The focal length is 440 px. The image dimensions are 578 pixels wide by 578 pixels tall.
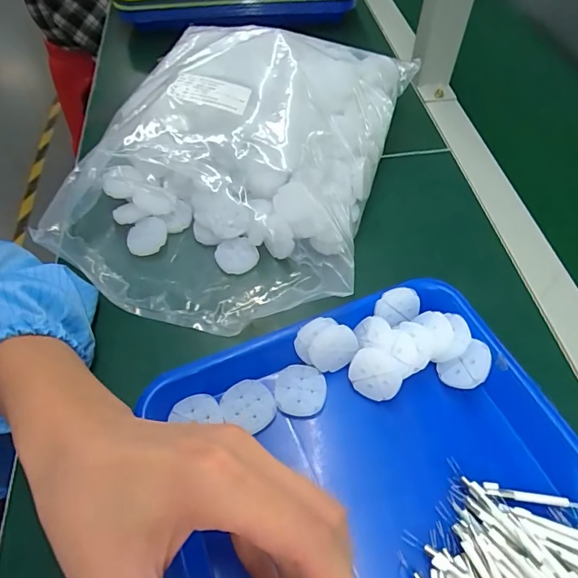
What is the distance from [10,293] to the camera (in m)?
0.291

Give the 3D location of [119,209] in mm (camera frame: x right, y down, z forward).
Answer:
(-159, -74, 409)

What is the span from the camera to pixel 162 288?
37.1 centimetres

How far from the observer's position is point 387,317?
32.0 centimetres

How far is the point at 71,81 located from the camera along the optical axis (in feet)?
4.199

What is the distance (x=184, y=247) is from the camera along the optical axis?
0.403 meters

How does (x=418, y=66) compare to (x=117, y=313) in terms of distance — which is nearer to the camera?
(x=117, y=313)

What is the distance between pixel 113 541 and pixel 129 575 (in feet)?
0.045

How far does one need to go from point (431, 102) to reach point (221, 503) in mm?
509

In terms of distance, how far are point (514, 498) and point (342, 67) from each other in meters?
0.388

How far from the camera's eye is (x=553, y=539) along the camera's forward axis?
0.782 ft

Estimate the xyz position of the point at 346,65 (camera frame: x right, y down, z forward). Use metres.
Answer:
(0.057, -0.219, 0.429)

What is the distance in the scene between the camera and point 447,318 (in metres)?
0.316

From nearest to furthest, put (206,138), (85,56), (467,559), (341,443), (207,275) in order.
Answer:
(467,559), (341,443), (206,138), (207,275), (85,56)

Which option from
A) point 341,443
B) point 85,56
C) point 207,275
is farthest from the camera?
point 85,56

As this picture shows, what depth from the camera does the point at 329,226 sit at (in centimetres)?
36.7

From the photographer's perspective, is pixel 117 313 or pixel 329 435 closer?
pixel 329 435

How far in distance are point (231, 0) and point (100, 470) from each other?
0.664m

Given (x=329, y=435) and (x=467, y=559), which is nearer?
(x=467, y=559)

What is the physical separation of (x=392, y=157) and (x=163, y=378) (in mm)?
320

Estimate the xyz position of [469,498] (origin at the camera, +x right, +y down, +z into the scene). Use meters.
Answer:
(0.107, 0.124, 0.259)

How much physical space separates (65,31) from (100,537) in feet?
4.325

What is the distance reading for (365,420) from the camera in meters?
0.296
